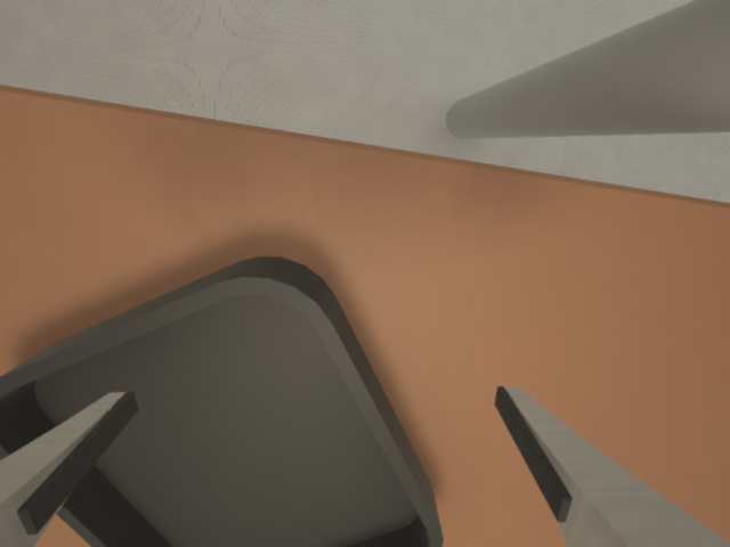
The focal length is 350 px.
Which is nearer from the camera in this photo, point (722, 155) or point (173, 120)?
point (173, 120)

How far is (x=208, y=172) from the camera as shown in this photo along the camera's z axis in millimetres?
137

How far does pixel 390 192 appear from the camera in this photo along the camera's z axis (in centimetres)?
14.1

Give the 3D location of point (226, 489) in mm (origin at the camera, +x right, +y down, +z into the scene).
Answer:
(-76, 118, 192)

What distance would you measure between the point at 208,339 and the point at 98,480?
10.7 cm

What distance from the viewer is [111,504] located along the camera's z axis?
185 mm

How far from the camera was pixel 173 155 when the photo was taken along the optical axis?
0.442ft

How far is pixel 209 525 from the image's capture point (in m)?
0.202

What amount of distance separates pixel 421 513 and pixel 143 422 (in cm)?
14.4

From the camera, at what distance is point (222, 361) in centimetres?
16.4

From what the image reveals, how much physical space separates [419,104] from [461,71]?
11.5 centimetres

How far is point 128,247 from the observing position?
0.483 ft

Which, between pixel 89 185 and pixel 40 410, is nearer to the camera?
pixel 89 185

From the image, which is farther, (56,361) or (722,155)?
(722,155)

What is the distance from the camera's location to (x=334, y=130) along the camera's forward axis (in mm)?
843

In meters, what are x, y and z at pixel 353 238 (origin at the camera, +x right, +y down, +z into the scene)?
(-0.005, -0.015, 0.147)

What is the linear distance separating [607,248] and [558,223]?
0.026 metres

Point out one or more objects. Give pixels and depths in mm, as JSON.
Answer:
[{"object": "tray", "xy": [230, 422], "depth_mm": 176}]
